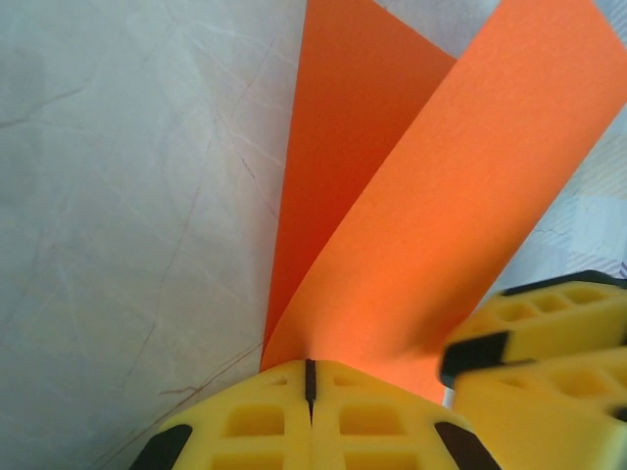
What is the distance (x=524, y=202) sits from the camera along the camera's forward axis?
121mm

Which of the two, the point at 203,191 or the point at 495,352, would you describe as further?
the point at 495,352

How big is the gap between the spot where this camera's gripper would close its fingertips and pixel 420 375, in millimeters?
60

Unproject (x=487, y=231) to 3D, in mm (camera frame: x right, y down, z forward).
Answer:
(55, -1, 117)

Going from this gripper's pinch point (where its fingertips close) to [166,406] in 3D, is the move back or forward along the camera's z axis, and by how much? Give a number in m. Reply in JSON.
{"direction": "back", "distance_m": 0.023}

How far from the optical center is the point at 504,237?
12.5cm

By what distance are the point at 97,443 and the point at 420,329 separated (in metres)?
0.093

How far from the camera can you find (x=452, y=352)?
125mm

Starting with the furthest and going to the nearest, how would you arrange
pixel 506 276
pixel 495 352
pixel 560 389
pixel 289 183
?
pixel 506 276
pixel 495 352
pixel 560 389
pixel 289 183

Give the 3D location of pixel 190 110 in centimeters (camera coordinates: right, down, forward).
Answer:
(-1.9, -2.0, 6.2)

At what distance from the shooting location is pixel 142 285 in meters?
0.062

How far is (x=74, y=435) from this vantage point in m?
0.059

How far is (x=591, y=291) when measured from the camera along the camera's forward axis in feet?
0.424

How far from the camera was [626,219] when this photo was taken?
43.6cm

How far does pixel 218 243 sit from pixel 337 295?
0.035 meters

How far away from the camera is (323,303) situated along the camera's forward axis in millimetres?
91

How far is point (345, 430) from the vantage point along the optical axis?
7.0cm

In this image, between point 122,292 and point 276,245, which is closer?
point 122,292

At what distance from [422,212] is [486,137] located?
2.4 centimetres

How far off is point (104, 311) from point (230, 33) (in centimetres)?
4.9

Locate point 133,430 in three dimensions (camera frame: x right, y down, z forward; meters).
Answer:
(-0.030, 0.034, 0.066)

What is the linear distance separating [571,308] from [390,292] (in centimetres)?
6.6

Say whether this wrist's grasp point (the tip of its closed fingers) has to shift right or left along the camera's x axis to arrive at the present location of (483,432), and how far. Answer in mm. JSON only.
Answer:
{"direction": "right", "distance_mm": 47}

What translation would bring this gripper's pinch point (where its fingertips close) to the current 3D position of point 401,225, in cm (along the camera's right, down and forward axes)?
(2.2, -3.8, 0.3)

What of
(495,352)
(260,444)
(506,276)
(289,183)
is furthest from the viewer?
(506,276)

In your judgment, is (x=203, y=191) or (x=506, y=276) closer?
(x=203, y=191)
